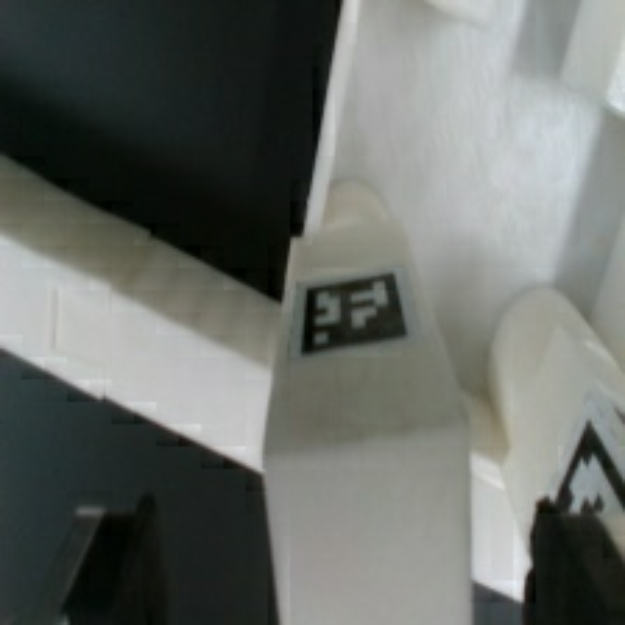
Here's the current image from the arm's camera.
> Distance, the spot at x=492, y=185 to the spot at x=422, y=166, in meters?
0.023 m.
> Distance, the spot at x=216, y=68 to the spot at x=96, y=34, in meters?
0.037 m.
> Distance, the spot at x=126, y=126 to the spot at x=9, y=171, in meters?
0.037 m.
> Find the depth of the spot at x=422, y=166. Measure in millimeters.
142 mm.
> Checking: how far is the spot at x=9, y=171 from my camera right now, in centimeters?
14.0 cm.
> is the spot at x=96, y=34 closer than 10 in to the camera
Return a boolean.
True
